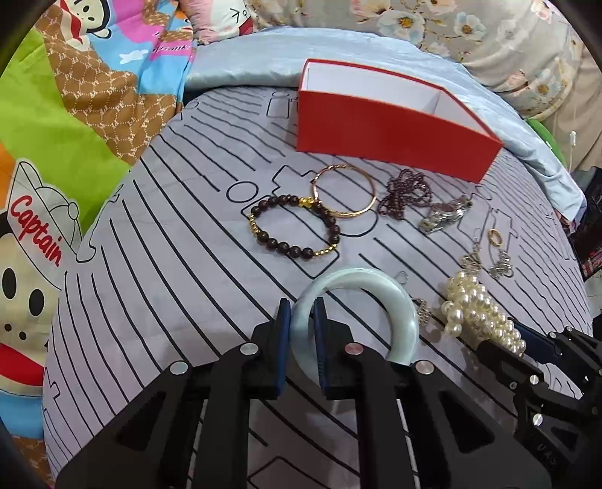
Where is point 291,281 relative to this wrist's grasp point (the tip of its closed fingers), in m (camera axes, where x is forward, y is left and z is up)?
(0.012, 0.006, 0.012)

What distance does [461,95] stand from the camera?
14.53 inches

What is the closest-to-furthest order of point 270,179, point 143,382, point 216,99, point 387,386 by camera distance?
point 387,386, point 143,382, point 270,179, point 216,99

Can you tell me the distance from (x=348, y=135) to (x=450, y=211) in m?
0.12

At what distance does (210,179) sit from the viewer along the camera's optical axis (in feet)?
0.61

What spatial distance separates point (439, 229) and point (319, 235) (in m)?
0.11

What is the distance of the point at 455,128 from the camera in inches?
6.57

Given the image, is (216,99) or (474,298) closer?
(474,298)

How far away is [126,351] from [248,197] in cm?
14.6

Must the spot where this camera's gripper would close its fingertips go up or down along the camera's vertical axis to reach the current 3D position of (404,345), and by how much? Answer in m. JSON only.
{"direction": "down", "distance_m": 0.024}

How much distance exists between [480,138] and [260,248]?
0.24m

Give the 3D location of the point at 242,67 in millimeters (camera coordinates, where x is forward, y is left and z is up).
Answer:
(300, 99, 299)

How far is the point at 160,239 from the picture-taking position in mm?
151

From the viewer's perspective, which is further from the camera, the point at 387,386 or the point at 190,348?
the point at 190,348

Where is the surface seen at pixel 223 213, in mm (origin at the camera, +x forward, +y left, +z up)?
(167, 58, 23)

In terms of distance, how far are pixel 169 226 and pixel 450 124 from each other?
0.863 feet

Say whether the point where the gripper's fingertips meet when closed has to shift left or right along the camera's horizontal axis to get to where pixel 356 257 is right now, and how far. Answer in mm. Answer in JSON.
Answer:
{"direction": "right", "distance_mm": 38}

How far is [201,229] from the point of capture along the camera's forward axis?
15.8 centimetres

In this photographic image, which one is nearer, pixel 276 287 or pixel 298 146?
pixel 276 287

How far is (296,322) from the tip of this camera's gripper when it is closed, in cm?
1.7

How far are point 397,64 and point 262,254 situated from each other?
0.62 m

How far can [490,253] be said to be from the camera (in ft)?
0.54

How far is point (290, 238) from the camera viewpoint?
0.520ft

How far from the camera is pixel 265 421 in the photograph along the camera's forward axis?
9.6 centimetres

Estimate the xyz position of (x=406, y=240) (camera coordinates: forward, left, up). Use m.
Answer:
(0.165, -0.080, 0.003)

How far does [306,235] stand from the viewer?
6.36 inches

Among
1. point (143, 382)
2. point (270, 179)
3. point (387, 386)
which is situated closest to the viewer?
point (387, 386)
